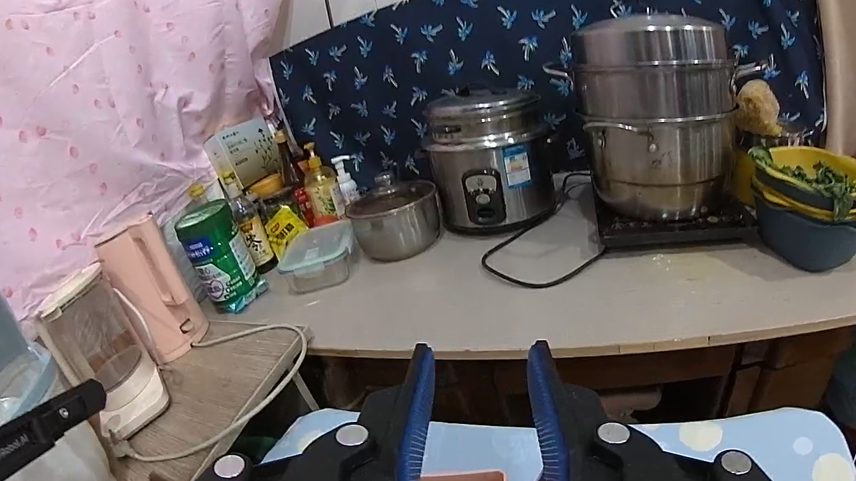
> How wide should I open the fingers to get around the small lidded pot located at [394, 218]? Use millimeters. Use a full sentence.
The small lidded pot located at [394, 218] is approximately 177 mm in width.
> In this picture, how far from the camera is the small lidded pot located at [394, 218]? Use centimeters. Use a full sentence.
The distance between the lens and the small lidded pot located at [394, 218] is 75.7 cm.
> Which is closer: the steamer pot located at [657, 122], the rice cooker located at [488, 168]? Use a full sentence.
Comparing how far the steamer pot located at [657, 122] and the rice cooker located at [488, 168] are from the camera, the nearer is the steamer pot.
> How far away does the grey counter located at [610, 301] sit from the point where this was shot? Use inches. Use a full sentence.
The grey counter located at [610, 301] sits 21.8 in from the camera.
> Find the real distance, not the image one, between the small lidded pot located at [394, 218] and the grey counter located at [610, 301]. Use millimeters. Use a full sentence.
Measured point to point, the small lidded pot located at [394, 218] and the grey counter located at [610, 301] are 420 mm apart.
